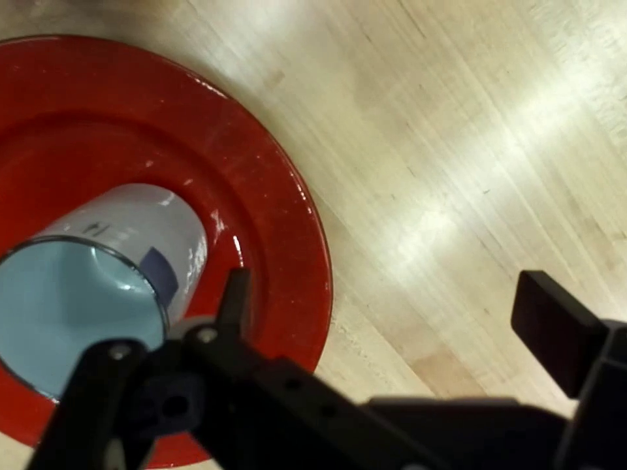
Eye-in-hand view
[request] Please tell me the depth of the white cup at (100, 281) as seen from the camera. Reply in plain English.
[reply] From where the picture was taken, the white cup at (100, 281) is about 26.5 cm away.
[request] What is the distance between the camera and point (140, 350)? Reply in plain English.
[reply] The scene depth at point (140, 350) is 10.6 cm.
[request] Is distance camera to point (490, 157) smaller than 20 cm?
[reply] No
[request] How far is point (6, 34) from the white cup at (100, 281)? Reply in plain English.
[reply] distance from point (6, 34) to the white cup at (100, 281) is roughly 13.6 cm
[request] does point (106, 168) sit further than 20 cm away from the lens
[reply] Yes
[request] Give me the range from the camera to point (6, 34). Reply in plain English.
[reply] Seen from the camera, point (6, 34) lies at a depth of 23.9 cm.
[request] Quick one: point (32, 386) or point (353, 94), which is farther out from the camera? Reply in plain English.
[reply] Between point (353, 94) and point (32, 386), the one lying at greater depth is point (353, 94).
